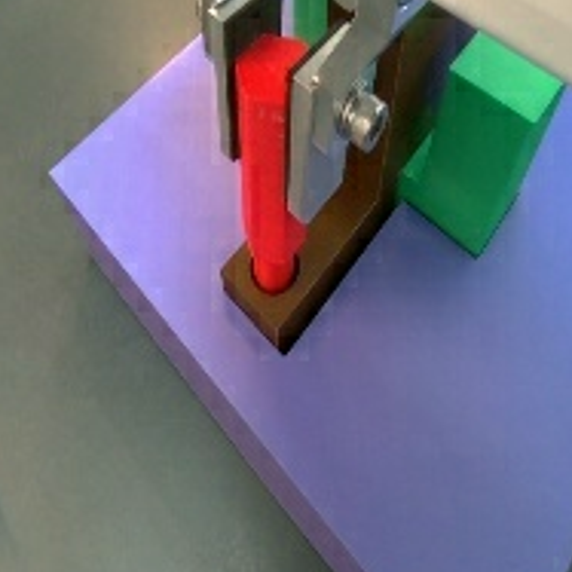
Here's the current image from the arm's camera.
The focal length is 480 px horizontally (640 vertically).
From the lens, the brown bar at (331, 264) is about 0.18 m away.
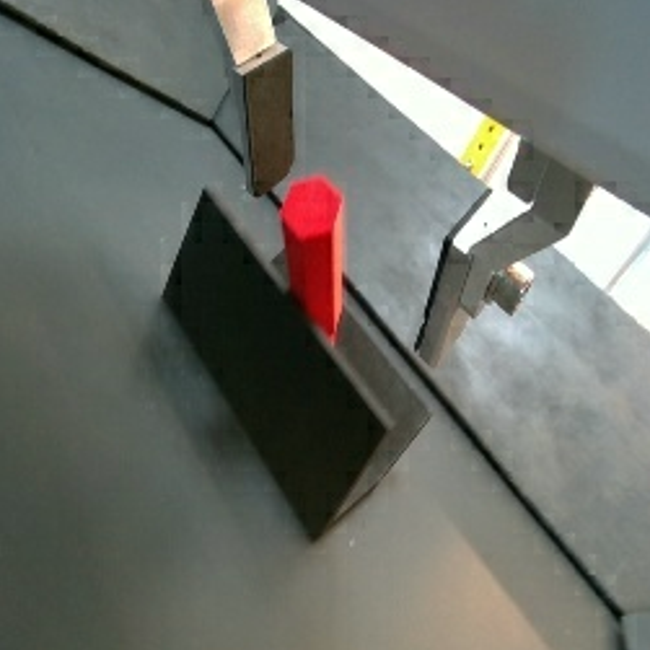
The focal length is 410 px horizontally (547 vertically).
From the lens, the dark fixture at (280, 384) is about 0.17 m away.
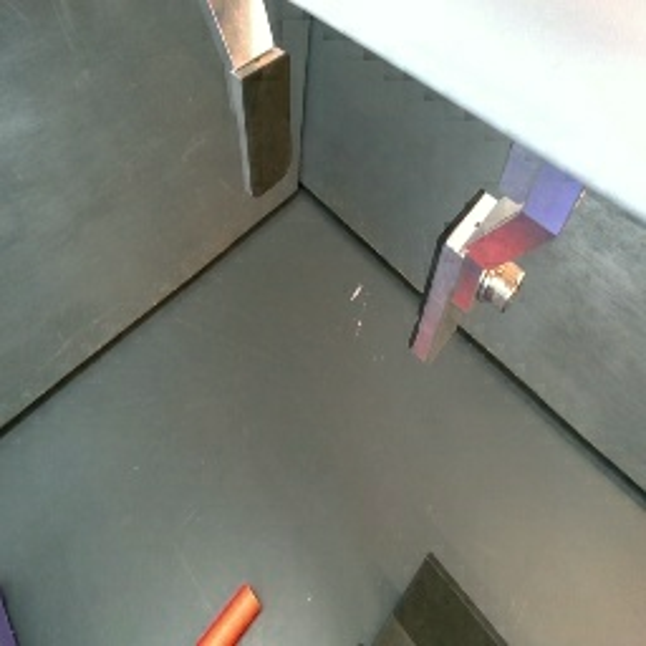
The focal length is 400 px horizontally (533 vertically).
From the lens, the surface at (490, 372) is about 0.34 m away.
